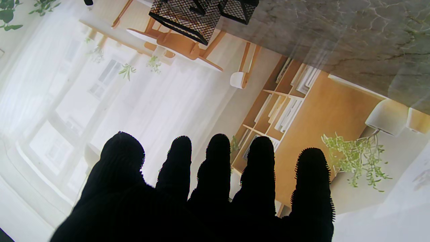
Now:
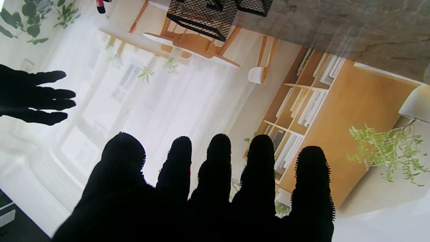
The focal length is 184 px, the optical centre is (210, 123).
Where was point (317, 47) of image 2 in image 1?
[296, 57]
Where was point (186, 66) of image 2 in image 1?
[170, 65]
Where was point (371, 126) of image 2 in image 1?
[340, 135]
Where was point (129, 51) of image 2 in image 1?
[110, 46]
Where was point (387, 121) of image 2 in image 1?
[355, 131]
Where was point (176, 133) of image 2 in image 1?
[155, 133]
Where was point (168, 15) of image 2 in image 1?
[150, 14]
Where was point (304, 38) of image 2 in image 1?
[284, 47]
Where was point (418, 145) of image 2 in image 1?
[380, 153]
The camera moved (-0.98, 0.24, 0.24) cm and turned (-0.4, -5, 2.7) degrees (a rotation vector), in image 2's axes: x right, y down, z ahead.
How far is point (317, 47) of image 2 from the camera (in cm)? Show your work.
In image 1: (296, 57)
Lens distortion: small
Corrected for the turn = (296, 57) rotated by (0.4, 5, -2.7) degrees = (313, 48)
Shift in x = 313 − 317 = -4 px, too small to triangulate
Estimated depth ≈ 45.2 cm
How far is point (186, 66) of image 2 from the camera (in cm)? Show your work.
In image 1: (170, 65)
Lens distortion: small
Corrected for the turn = (170, 65) rotated by (0.4, 5, -2.7) degrees = (184, 66)
Shift in x = 184 − 186 = -2 px, too small to triangulate
Estimated depth ≈ 58.8 cm
